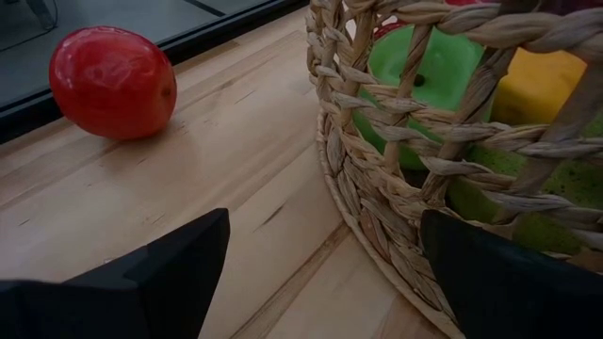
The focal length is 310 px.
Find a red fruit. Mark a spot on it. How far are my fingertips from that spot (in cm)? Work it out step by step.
Where the fingertips would meet: pixel (332, 226), depth ≈ 11.0 cm
Red fruit: pixel (111, 72), depth ≈ 19.2 cm
Forward = object depth - fingertip depth = 19.2 - 11.0 = 8.2 cm
Right of the fingertips ≈ -13.3 cm
Down from the fingertips ≈ -8.3 cm
Straight-line distance = sqrt(forward^2 + right^2 + down^2) = sqrt(8.2^2 + (-13.3)^2 + (-8.3)^2) = 17.7 cm
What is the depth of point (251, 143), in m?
0.239
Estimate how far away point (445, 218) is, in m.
0.096
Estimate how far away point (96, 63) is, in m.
0.190
